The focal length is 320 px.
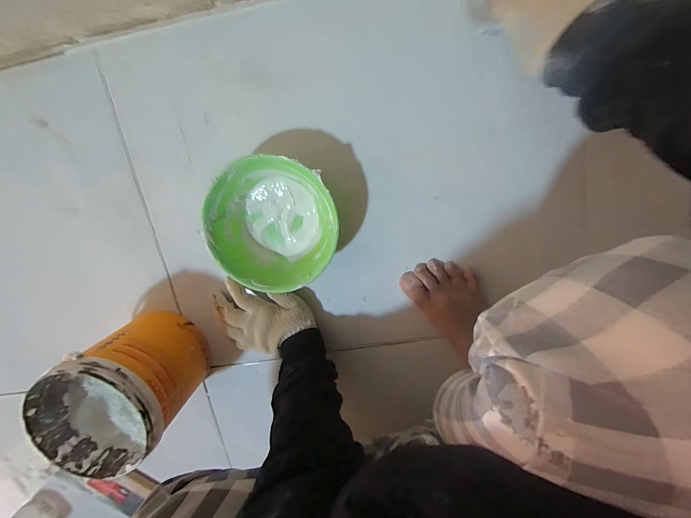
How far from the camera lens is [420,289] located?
1.513 feet

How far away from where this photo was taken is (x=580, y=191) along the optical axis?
16.89 inches

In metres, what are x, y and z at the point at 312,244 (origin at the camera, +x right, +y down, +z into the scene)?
(-0.047, -0.021, 0.461)

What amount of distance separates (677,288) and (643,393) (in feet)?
0.14

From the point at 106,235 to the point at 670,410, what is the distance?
1559mm

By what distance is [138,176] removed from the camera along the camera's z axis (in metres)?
0.46

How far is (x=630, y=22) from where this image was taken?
246 mm

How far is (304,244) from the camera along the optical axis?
0.46 meters

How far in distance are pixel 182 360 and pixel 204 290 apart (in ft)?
0.40

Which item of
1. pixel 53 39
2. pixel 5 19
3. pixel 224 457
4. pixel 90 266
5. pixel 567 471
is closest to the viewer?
pixel 567 471

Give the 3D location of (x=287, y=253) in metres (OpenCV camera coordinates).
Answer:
(-0.083, -0.009, 0.469)

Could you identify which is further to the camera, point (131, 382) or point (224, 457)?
point (224, 457)

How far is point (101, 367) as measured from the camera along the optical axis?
14.53 inches

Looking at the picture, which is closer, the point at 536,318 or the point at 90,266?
the point at 536,318

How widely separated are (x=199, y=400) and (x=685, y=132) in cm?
67.4

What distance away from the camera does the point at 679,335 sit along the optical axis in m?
0.12

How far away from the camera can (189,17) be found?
1.293 ft

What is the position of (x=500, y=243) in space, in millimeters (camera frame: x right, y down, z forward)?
(216, -21, 450)

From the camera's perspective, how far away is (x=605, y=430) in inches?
5.27

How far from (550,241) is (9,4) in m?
0.67

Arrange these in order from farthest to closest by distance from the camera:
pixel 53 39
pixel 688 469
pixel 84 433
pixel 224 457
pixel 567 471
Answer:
pixel 224 457
pixel 84 433
pixel 53 39
pixel 567 471
pixel 688 469

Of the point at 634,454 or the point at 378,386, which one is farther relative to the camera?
the point at 378,386

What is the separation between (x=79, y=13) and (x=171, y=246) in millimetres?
288
